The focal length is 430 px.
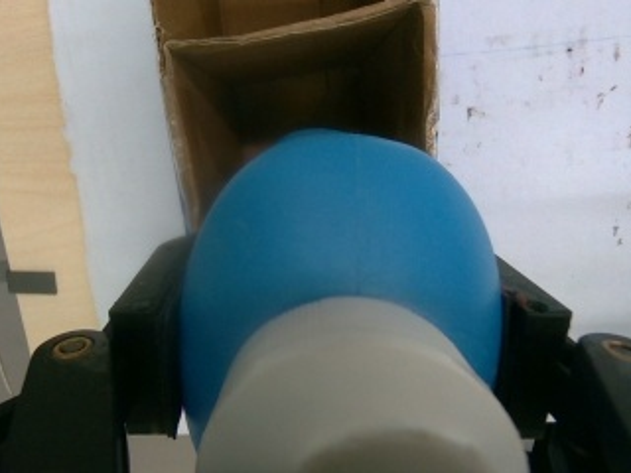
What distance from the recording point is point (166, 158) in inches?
12.95

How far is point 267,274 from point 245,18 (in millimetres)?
289

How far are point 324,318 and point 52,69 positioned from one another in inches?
14.11

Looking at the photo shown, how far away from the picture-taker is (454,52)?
33.8cm

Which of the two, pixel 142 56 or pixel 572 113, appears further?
pixel 572 113

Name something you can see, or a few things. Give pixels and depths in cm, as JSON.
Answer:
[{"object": "box", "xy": [292, 89], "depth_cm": 31.8}, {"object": "bottle", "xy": [340, 267], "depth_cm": 6.9}]

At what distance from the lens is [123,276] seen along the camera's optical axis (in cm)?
35.4

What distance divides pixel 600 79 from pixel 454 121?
107 millimetres

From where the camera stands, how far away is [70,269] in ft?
1.17

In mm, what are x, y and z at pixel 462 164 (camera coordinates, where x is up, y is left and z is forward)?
(58, -118, 358)

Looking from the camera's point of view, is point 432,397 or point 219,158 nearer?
point 432,397

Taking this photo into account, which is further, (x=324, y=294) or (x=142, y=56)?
(x=142, y=56)

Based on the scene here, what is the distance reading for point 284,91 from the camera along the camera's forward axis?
1.044 feet

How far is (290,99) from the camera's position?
1.050ft

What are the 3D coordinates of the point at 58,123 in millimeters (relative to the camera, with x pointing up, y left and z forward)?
(92, 208, 327)

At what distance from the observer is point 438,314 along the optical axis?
72 mm

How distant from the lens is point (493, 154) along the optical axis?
35.7 cm
